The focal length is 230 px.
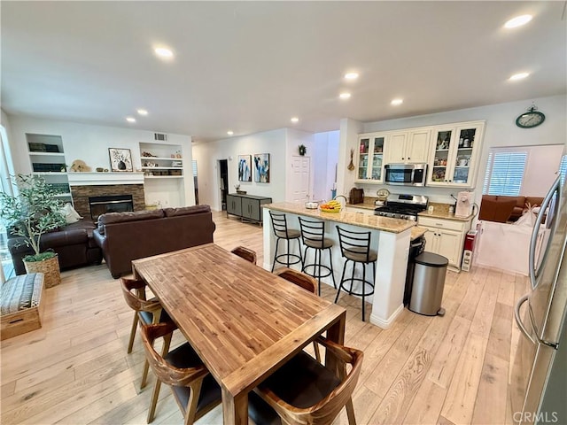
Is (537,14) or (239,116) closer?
(537,14)

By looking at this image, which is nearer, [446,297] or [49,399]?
[49,399]

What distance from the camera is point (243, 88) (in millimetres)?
3039

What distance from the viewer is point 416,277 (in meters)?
2.53

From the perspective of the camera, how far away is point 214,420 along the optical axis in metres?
1.49

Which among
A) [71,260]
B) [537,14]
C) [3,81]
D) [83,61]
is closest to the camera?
[537,14]

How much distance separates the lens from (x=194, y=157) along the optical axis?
9.88 m

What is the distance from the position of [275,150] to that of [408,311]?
195 inches

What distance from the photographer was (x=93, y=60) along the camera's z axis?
2.30 metres

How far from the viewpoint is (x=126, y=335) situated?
2.23m

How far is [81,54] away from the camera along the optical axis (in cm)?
218

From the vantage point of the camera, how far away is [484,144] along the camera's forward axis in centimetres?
367

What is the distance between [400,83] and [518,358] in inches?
112

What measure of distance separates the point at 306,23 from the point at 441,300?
10.2 ft

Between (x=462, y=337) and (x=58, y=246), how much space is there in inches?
208

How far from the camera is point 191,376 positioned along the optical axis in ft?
3.42

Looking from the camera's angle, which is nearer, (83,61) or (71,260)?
(83,61)

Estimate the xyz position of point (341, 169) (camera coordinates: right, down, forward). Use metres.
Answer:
(1.25, -0.92, 4.85)

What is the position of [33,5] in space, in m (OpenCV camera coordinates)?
(-1.71, -1.41, 1.53)

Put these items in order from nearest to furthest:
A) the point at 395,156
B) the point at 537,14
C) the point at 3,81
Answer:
the point at 537,14 → the point at 3,81 → the point at 395,156

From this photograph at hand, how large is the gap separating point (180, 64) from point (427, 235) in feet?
14.0

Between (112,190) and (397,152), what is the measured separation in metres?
6.93

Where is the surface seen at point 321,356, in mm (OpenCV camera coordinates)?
(336, 1286, 2012)
